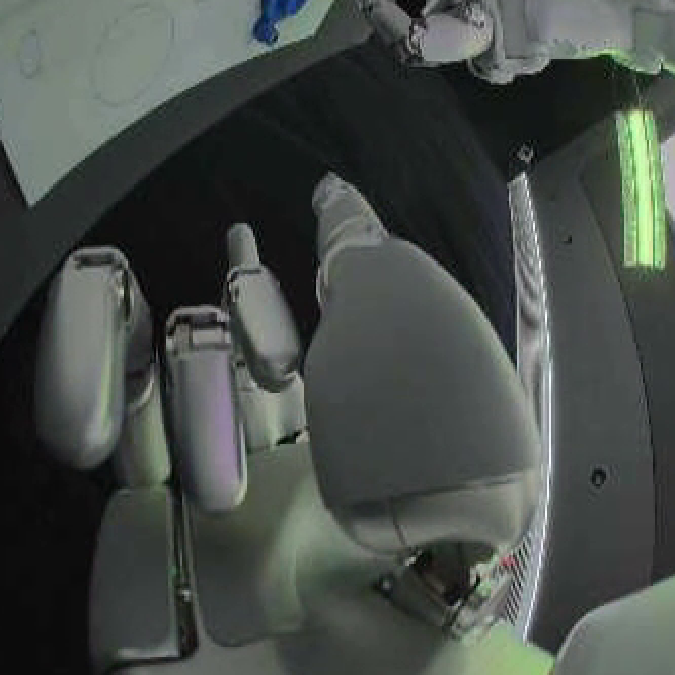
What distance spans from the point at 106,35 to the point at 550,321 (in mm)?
2286

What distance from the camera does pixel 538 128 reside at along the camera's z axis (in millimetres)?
1933

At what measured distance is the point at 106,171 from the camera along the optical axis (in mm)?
165

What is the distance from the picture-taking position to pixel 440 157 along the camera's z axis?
4.602 ft

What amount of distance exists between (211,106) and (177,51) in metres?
0.134

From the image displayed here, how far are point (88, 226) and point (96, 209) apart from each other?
0.053 feet

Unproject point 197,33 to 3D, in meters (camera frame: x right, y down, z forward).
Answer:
(-0.103, -0.177, 0.133)

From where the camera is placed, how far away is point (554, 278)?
1.713 meters

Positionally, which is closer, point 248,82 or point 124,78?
point 124,78

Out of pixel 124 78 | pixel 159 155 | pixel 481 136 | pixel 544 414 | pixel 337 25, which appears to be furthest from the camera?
pixel 481 136

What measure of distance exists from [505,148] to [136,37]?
10.258ft

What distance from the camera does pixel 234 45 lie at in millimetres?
181

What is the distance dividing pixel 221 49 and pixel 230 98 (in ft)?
0.380

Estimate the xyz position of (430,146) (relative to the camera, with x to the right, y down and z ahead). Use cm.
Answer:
(54.1, -83.7, 133.9)

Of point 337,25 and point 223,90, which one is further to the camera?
point 337,25

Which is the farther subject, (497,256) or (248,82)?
(497,256)

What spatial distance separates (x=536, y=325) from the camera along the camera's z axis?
1705mm

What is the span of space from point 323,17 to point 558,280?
86.00 inches

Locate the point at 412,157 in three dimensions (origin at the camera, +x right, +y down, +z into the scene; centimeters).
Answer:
(37.7, -68.9, 118.8)

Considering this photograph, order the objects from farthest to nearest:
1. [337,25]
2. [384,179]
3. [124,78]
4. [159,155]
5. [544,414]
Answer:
[544,414] > [384,179] > [337,25] > [159,155] > [124,78]

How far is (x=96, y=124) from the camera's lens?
0.370ft

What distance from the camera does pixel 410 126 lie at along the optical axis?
1.233 metres

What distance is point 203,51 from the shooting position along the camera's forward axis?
155 millimetres
